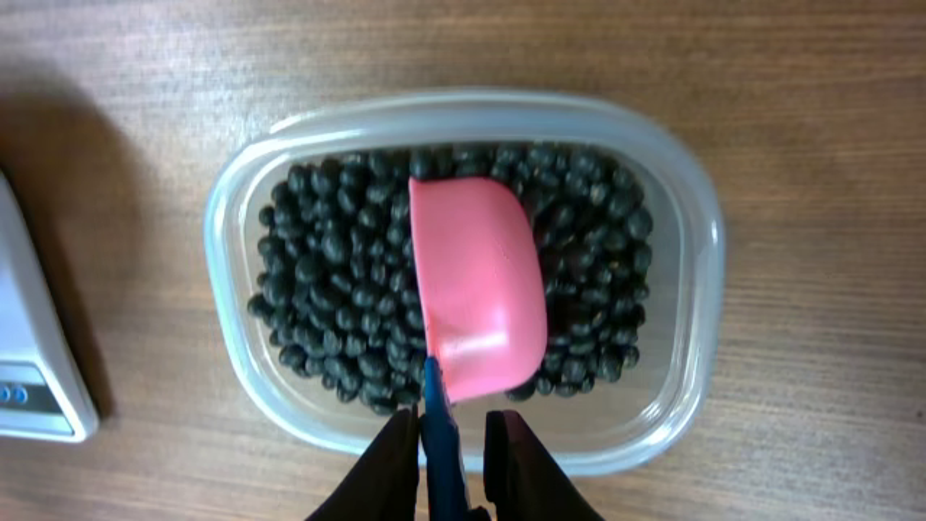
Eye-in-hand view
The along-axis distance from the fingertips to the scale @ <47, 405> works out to 15 cm.
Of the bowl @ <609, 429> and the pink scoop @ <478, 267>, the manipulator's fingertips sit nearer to the pink scoop.
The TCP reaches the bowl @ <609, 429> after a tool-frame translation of 5 cm to the right, 4 cm down and 5 cm forward.
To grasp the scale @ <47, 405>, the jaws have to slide left.
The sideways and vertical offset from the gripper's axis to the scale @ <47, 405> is 25 cm to the left and 13 cm down.
